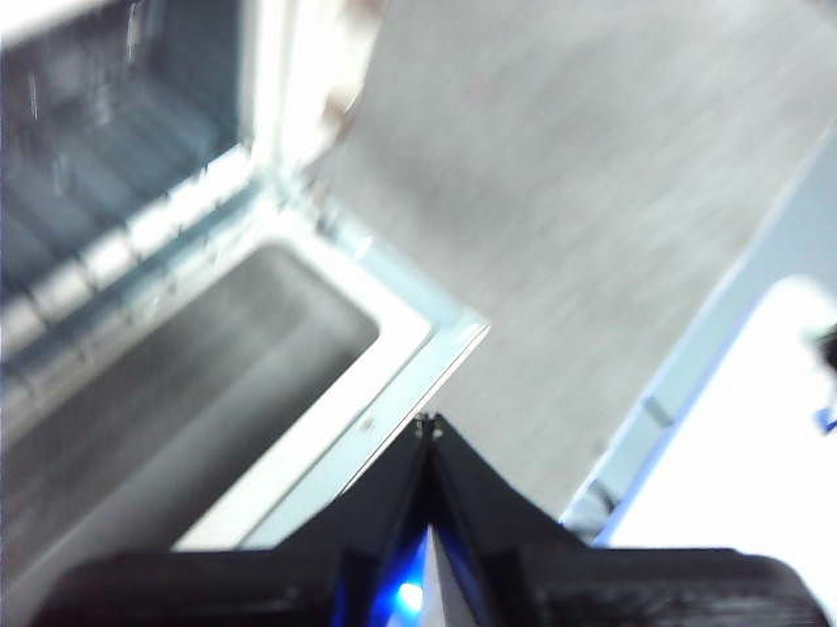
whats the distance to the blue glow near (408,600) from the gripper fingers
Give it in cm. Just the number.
3.1

